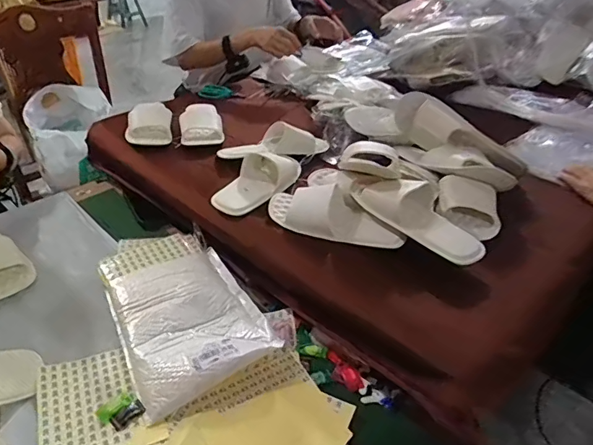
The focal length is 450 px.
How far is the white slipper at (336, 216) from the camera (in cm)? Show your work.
Opposite edges: (267, 208), (404, 239)
Real span across the view ≈ 23.7 cm
Span in pixels = sqrt((404 - 267)^2 + (239 - 208)^2) = 140 px
Distance from the camera = focal length * real span / span in pixels = 450 * 23.7 / 140 = 76.2 cm
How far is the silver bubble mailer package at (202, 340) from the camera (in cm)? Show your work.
Opposite edges: (125, 241), (215, 387)
Real span across the view ≈ 28.4 cm
Span in pixels = sqrt((215 - 125)^2 + (387 - 241)^2) = 172 px
Distance from the camera = focal length * real span / span in pixels = 450 * 28.4 / 172 = 74.3 cm
